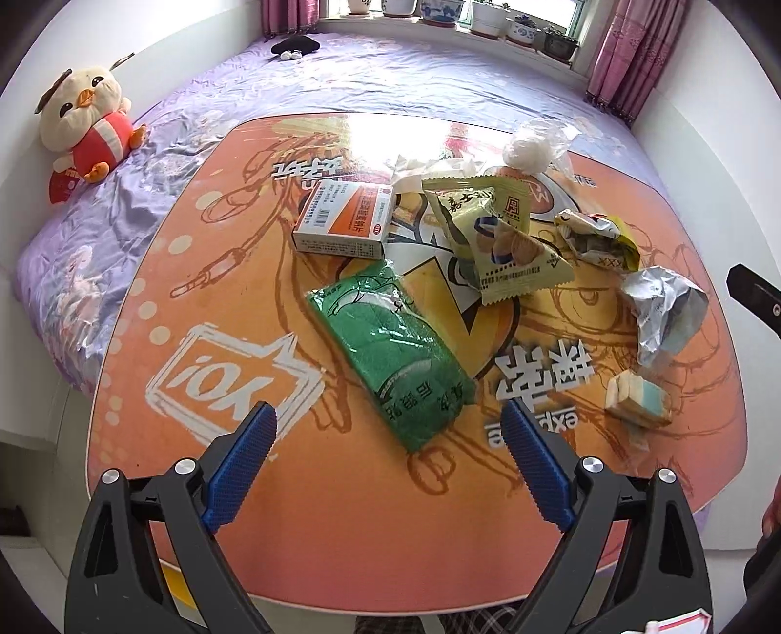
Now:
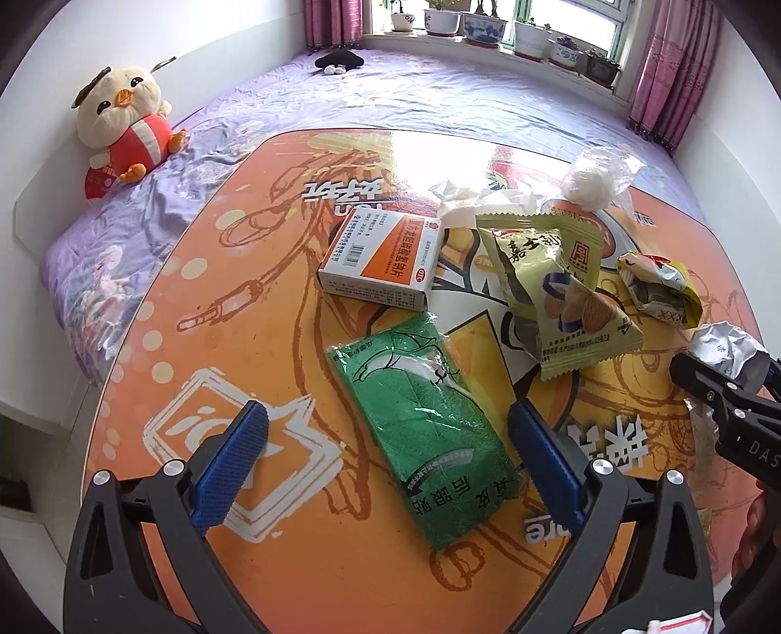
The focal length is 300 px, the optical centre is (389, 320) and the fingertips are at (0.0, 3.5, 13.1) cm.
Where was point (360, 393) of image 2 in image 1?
[334, 324]
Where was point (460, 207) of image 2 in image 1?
[409, 175]
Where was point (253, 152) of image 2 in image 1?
[221, 141]
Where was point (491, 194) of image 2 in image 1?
[437, 163]
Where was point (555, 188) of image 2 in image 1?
[498, 156]
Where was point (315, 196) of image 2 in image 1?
[283, 175]
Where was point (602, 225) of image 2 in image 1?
[541, 186]
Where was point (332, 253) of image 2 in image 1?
[303, 217]
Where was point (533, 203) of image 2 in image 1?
[472, 168]
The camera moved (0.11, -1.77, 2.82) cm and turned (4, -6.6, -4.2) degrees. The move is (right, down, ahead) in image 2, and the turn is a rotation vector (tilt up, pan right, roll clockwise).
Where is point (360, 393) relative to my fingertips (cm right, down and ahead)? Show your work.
Match in image 1: (334, 324)
Lens distortion: small
Without the rotation = (334, 324) rotated by (-4, 6.6, 4.2) degrees = (368, 342)
Disparity in y = 342 - 393 = -51 px
Pixels from centre = 342 - 320 = 22 px
Depth = (focal length × move down - pixels from centre × move ahead) / disparity = (300 × (-1.77) - 22 × 2.82) / (-51) = (-531 - 62.04) / (-51) = -593.04 / (-51) = 11.6 cm
Right of the camera = (x - centre x) × depth / focal length = (360 - 389) × 11.6 / 300 = -1.1 cm
Down from the camera = (y - centre y) × depth / focal length = (393 - 320) × 11.6 / 300 = 2.8 cm
From the fingertips = (right, down, depth) - fingertips = (-1.1, 2.8, 11.6) - (0.0, 3.5, 13.1) = (-1.1, -0.7, -1.5) cm
Between the fingers? yes
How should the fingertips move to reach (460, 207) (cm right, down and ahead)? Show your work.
Match in image 1: (409, 175)
Lens distortion: small
Without the rotation = (409, 175) rotated by (-4, 6.6, 4.2) degrees = (453, 201)
Disparity in x = 453 - 460 = -7 px, too small to triangulate
Depth by eye ≈ 15.8 cm
Right of the camera ≈ 4.0 cm
Down from the camera ≈ -6.4 cm
From the fingertips = (right, down, depth) - fingertips = (4.0, -6.4, 15.8) - (0.0, 3.5, 13.1) = (4.0, -9.9, 2.7) cm
Between the fingers? no
